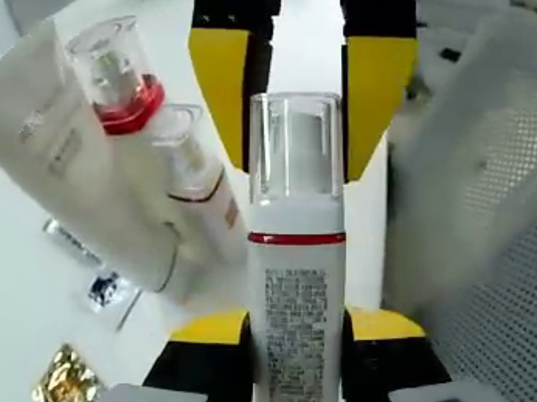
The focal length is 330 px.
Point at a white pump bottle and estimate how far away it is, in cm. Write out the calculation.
Position in the image: (297, 315)
Endpoints: (250, 269), (345, 269)
Apparent size = 345 − 250 = 95 px
Physical size ≈ 2.7 cm
Distance from the camera = focal length × physical size ÷ apparent size = 330 × 2.7 ÷ 95 = 9.4 cm
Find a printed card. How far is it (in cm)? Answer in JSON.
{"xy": [100, 287], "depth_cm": 21.5}
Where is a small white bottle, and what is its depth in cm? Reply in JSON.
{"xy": [194, 191], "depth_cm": 15.9}
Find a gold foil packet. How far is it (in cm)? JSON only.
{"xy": [67, 385], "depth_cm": 16.0}
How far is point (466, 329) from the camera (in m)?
0.15
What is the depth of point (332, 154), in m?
0.09
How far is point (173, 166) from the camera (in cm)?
14.9
